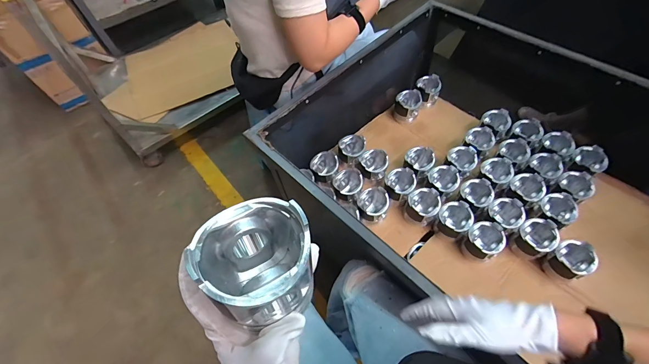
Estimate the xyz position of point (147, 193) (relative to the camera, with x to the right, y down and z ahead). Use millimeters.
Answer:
(-839, 56, 1467)

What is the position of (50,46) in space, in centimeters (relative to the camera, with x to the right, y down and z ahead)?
(-83.0, -41.1, 93.4)

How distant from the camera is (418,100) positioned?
3.293 ft

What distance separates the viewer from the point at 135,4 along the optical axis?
164.8cm

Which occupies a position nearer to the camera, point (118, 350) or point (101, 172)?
point (118, 350)

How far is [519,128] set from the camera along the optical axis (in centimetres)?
91.5

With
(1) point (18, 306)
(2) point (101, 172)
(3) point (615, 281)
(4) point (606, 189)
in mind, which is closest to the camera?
(3) point (615, 281)

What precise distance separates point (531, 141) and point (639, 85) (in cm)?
24.9

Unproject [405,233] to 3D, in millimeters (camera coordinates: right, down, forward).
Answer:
(223, 141, 850)

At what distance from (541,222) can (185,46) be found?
177.3 centimetres

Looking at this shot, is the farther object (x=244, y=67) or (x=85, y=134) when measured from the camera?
(x=85, y=134)

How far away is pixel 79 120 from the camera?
5.789 ft

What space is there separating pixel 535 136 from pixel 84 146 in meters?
1.96

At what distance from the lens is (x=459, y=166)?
891mm

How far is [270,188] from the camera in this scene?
1.36 metres

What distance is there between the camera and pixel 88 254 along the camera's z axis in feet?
4.48

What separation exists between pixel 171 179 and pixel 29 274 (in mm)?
673

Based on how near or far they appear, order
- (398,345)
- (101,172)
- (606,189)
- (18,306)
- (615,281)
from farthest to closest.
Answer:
(101,172) → (18,306) → (606,189) → (615,281) → (398,345)

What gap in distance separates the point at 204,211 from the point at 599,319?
131.7 centimetres

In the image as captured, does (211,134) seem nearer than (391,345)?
No

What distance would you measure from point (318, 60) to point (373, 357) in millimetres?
630

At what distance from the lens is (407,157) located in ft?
2.98

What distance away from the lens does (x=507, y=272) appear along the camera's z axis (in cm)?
78.0
